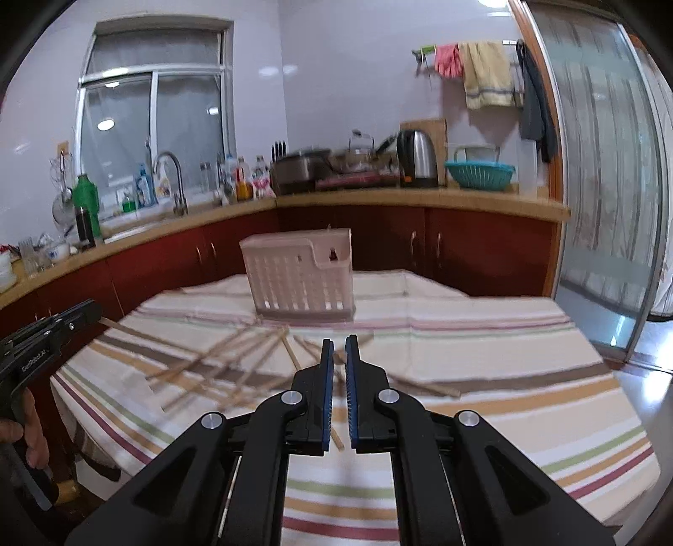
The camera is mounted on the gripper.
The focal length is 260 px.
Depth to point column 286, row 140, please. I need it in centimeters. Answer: 171.8
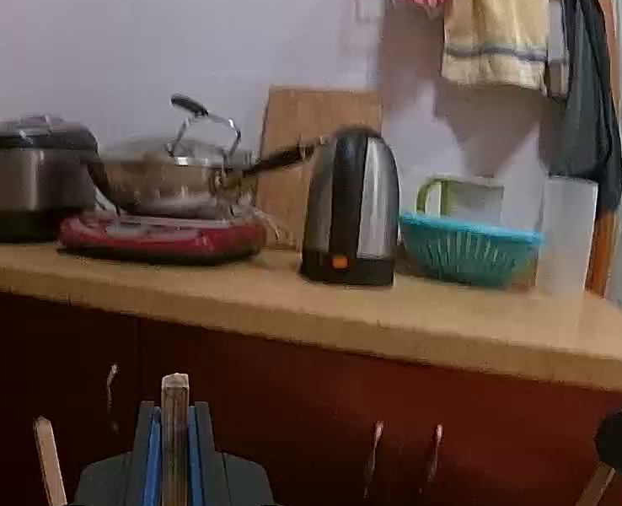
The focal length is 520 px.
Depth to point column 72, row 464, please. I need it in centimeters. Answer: 69.2
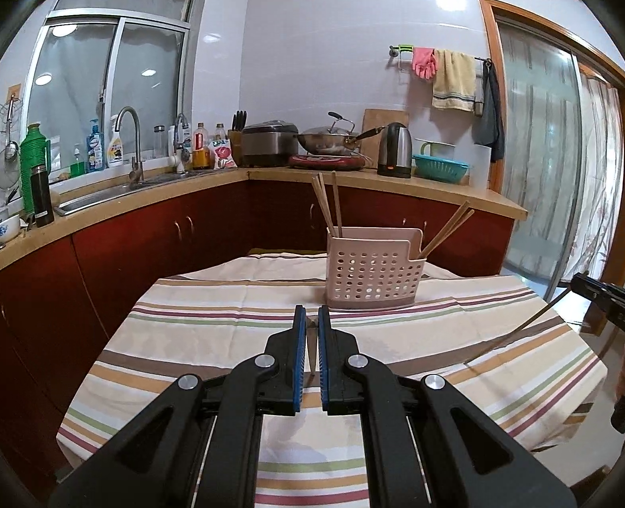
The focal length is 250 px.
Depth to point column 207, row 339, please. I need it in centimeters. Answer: 36.3
